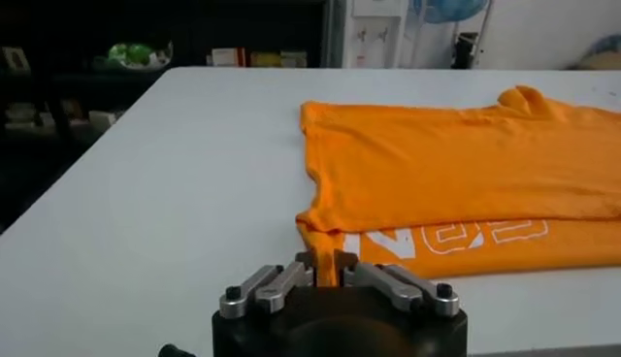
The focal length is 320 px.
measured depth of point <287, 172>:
0.358 m
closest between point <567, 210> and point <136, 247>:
Point <136, 247>
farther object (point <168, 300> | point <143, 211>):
Point <143, 211>
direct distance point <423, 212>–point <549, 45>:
2.427 m
